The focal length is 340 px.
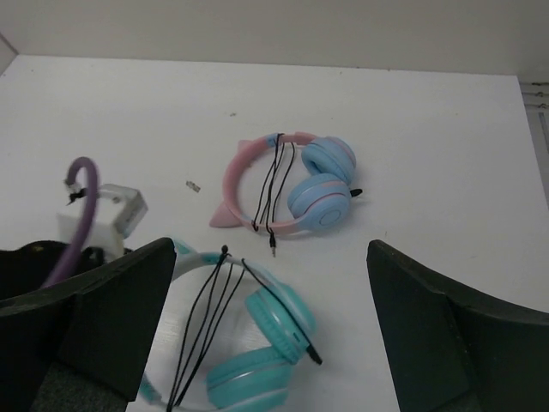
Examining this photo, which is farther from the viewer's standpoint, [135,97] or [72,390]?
[135,97]

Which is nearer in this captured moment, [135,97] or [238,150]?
[238,150]

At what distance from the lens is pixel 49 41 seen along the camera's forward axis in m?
0.753

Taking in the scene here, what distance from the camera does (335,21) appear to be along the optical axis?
23.70 inches

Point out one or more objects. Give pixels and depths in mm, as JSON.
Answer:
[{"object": "small scrap", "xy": [193, 185], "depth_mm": 568}, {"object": "headphones", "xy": [274, 339], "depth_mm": 334}]

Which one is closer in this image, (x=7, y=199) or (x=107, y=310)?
(x=107, y=310)

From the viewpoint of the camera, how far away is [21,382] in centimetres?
6.5

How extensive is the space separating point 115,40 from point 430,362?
0.844m

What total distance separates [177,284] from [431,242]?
37.3cm

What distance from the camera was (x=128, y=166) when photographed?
1.967ft

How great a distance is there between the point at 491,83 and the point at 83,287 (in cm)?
74.0

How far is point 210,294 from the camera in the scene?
473mm

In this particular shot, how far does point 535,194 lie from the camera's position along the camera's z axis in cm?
51.0

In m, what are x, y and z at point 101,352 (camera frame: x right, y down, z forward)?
(-0.049, 0.041, 0.091)

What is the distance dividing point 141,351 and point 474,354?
0.339 feet

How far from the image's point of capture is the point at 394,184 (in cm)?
53.7

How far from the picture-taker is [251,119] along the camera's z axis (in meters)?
0.629

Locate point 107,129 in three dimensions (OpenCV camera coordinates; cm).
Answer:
(-33.9, -14.4, 64.9)
